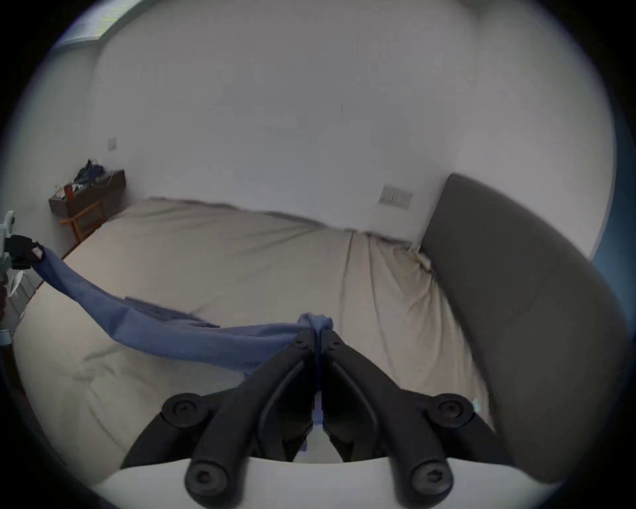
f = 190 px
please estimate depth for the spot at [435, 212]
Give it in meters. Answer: approx. 0.914 m
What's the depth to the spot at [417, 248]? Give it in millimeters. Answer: approx. 992 mm
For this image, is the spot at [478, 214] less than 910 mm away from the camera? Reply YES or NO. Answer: YES
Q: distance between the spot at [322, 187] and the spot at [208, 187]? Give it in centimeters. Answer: approx. 68.9 cm
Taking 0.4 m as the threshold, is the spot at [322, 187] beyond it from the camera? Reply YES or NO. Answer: YES
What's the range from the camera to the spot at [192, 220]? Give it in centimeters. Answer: approx. 84.3 cm
